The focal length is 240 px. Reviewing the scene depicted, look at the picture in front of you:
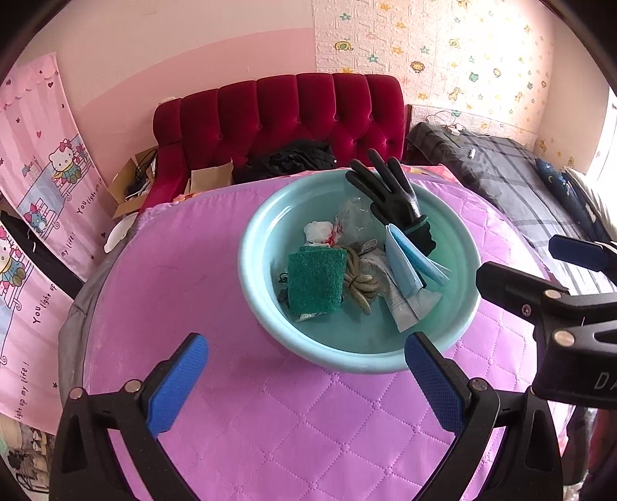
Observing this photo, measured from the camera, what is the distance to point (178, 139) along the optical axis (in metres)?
0.90

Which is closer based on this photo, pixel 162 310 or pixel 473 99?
pixel 162 310

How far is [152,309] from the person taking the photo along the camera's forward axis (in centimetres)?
30.3

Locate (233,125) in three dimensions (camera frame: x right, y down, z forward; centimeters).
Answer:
(-32.0, -64.6, 90.7)

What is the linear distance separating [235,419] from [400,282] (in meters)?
0.25

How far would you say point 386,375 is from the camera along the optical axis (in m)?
0.24

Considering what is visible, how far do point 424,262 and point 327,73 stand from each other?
1.13 meters

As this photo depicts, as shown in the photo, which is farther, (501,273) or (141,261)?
(141,261)

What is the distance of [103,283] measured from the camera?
32.5 cm

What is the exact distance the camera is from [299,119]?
948 mm

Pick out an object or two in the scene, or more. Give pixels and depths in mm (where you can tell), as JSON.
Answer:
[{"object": "white wad", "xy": [318, 231], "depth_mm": 310}, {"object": "red tufted sofa", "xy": [278, 116], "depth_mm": 914}, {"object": "purple quilted cover", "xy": [270, 424], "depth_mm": 220}, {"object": "light teal basin", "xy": [266, 216], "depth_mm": 279}, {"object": "pink cartoon curtain", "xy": [42, 193]}, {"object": "black glove", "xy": [393, 197], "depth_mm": 268}]

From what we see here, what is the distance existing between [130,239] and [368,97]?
1.12m

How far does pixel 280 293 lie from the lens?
284 mm

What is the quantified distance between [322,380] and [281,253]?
16.7cm

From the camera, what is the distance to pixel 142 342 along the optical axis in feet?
0.89

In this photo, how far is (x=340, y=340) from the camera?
0.27 m

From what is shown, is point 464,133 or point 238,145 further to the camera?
point 464,133

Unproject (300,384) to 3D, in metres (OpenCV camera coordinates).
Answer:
(-0.004, 0.135, 0.247)
